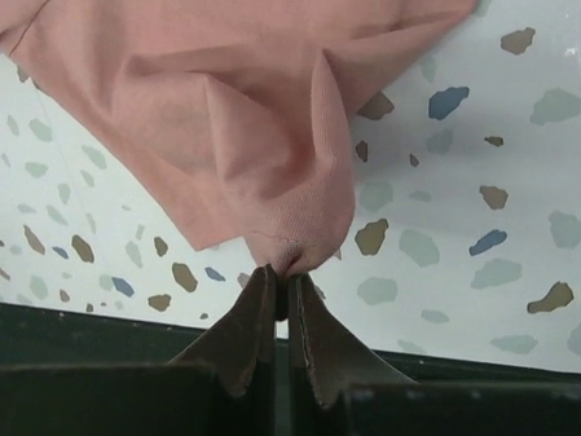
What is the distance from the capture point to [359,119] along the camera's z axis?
194 mm

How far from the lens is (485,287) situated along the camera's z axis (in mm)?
208

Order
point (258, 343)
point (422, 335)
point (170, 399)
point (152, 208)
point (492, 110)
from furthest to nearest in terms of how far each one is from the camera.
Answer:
point (152, 208), point (422, 335), point (492, 110), point (258, 343), point (170, 399)

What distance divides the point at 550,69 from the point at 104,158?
0.665 ft

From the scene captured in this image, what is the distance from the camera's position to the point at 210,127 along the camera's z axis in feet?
0.67

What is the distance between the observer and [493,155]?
18.1cm

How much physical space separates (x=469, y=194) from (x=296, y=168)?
6.6 centimetres

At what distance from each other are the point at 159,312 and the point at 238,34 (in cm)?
17.6

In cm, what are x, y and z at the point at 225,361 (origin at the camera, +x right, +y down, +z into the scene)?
(-1.0, 2.2, 7.8)

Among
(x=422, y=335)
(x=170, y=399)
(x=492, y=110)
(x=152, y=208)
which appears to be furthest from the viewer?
(x=152, y=208)

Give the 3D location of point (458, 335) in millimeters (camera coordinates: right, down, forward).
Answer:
(74, 52, 225)

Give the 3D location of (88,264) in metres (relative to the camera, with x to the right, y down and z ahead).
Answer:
(-0.121, 0.028, 0.305)

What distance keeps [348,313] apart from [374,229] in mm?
50

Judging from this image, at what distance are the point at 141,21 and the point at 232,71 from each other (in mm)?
45

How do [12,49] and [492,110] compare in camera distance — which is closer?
[492,110]

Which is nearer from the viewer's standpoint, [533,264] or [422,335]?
[533,264]

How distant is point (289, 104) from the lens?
19.4 centimetres

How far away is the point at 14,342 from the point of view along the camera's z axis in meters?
0.38

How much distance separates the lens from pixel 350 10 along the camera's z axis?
0.560ft

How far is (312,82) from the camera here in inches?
7.05

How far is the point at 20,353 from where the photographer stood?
0.39 meters

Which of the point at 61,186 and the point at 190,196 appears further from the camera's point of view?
the point at 61,186
